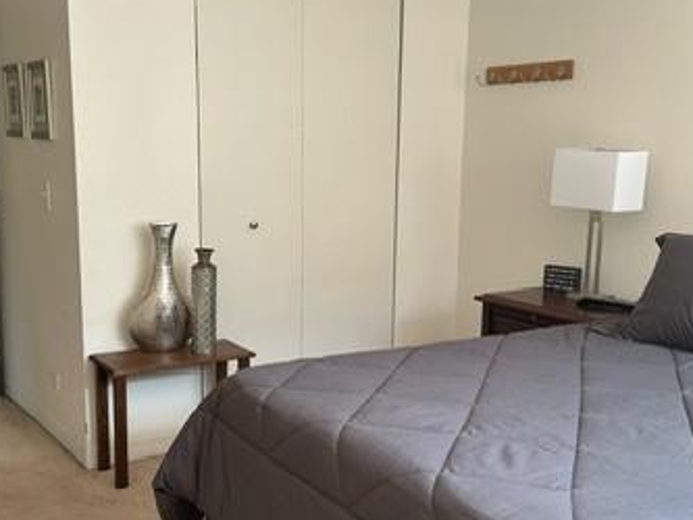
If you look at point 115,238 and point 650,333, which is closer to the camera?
point 650,333

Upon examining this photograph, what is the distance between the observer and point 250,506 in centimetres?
212

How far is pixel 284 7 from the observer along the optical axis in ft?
13.0

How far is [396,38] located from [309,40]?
19.1 inches

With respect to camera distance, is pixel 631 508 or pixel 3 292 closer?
pixel 631 508

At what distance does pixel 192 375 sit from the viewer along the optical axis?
12.9 feet

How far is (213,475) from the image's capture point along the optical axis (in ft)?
7.52

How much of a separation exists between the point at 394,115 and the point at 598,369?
85.3 inches

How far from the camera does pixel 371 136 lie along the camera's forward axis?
4316mm

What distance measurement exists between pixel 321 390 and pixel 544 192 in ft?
7.35

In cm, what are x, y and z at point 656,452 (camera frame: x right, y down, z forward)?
(64, 40, 185)

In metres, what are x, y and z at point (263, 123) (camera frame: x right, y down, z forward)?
(-0.37, -0.60, 3.98)

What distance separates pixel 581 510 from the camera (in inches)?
60.7

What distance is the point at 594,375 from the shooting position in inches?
96.6

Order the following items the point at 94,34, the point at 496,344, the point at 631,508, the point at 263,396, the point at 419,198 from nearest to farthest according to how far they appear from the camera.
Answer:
the point at 631,508, the point at 263,396, the point at 496,344, the point at 94,34, the point at 419,198

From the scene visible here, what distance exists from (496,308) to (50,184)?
195 cm

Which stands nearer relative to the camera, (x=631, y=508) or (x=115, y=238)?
(x=631, y=508)

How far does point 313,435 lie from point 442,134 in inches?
109

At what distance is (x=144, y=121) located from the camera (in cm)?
363

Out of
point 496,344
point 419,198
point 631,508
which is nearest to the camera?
point 631,508

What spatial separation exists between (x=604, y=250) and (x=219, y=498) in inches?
88.5

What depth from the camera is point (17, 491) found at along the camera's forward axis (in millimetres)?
3428

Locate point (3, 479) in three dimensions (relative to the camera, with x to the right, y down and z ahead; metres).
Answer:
(-1.39, 0.89, 3.54)
